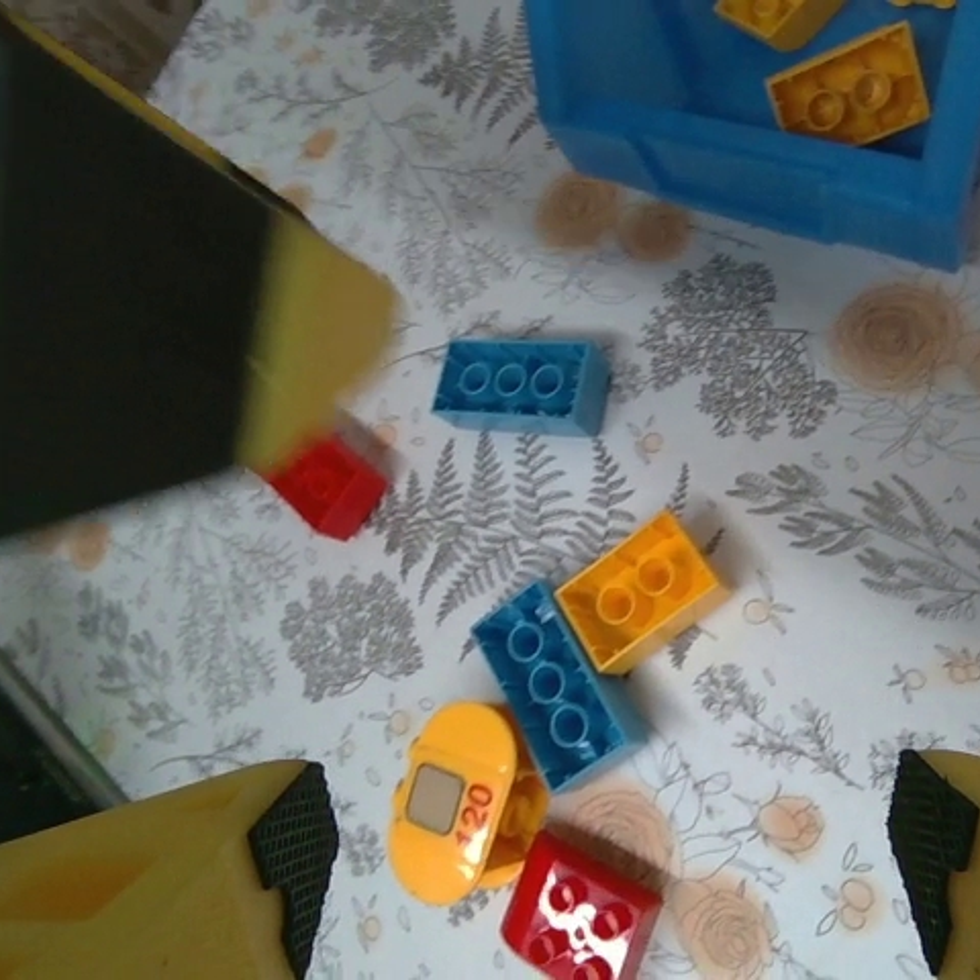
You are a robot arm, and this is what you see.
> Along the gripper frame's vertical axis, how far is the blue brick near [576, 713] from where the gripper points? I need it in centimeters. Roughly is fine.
11 down
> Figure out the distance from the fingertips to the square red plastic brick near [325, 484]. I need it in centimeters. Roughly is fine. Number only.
27
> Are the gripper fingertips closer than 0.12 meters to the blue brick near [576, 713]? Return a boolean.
False
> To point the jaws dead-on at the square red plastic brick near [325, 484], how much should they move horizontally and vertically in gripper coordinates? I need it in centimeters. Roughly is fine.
11 left, then 7 down
